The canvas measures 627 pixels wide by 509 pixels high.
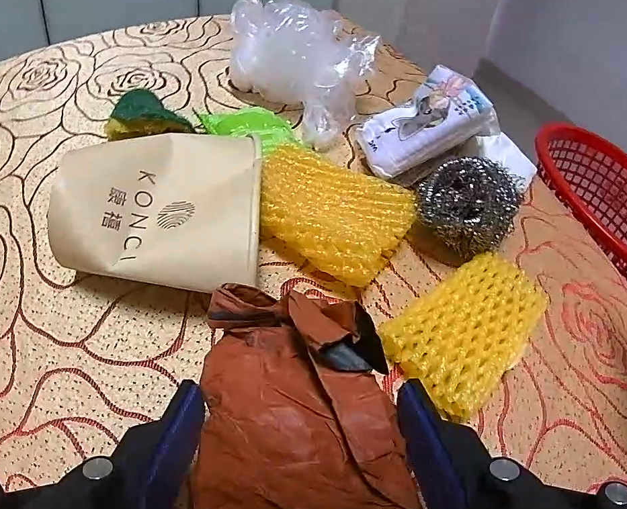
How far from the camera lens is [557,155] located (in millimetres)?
371

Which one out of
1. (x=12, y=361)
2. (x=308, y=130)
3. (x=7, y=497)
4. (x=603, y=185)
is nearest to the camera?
(x=7, y=497)

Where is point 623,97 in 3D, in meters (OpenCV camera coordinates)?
(1.470, -0.776, 1.453)

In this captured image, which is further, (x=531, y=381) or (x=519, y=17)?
(x=519, y=17)

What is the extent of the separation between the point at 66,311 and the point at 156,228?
5.8 cm

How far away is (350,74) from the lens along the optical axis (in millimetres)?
237

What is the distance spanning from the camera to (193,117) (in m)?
0.26

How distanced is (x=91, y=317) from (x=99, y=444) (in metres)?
0.06

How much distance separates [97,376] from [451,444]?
127mm

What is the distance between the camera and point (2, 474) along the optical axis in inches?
4.08

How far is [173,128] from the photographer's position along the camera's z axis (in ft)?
0.69

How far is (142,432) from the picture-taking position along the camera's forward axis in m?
0.09

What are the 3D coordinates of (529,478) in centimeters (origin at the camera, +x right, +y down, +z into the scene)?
(4.5, 4.4, 6.7)

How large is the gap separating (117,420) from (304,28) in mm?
229

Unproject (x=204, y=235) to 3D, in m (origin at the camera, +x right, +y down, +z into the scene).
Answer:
(-0.038, -0.007, 0.144)

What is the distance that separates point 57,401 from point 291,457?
9.6 centimetres

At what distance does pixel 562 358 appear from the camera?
0.550 feet

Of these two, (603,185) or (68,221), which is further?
(603,185)

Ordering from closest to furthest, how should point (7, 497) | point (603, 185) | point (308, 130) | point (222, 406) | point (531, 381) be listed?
1. point (7, 497)
2. point (222, 406)
3. point (531, 381)
4. point (308, 130)
5. point (603, 185)

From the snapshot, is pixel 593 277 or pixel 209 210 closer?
pixel 209 210

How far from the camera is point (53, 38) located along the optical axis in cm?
70.7

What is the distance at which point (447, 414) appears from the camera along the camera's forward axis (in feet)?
0.47
